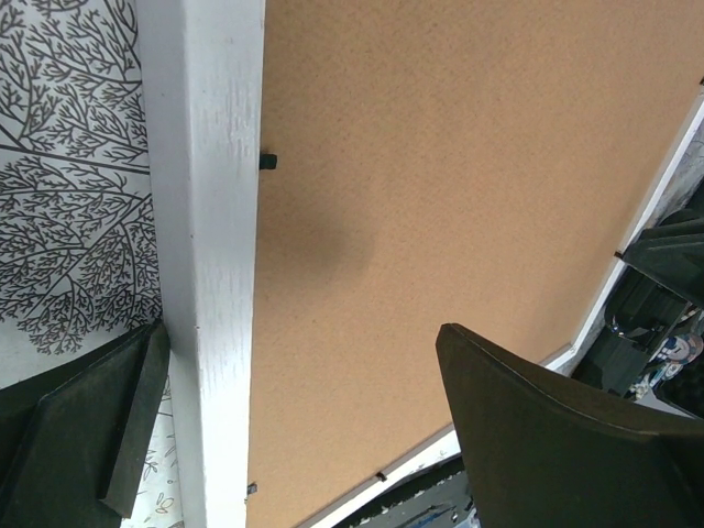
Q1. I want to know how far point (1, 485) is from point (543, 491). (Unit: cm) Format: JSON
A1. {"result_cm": 8.8}

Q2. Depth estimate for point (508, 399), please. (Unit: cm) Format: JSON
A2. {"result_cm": 10.0}

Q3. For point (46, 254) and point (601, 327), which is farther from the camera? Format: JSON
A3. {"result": "point (601, 327)"}

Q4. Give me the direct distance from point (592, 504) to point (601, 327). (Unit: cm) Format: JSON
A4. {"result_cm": 53.0}

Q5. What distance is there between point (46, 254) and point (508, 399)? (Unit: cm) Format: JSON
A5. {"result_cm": 11.4}

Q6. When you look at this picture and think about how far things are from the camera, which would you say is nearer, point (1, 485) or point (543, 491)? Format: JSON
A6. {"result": "point (1, 485)"}

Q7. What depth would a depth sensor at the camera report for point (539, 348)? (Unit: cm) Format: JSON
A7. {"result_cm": 37.6}

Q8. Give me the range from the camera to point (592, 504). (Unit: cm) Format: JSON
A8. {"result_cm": 7.2}

